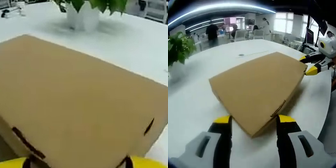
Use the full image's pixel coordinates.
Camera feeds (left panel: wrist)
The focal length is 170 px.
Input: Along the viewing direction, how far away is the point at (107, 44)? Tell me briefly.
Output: Along the camera's viewing axis, the point at (107, 44) is 56.2 centimetres out.
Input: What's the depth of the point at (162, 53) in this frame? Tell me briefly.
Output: The range from the camera to the point at (162, 53) is 51.8 centimetres.
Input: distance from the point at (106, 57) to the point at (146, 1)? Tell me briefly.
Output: From the point at (106, 57) to the point at (146, 1) it is 326.8 centimetres.
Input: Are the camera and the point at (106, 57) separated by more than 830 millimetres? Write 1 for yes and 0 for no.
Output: 0
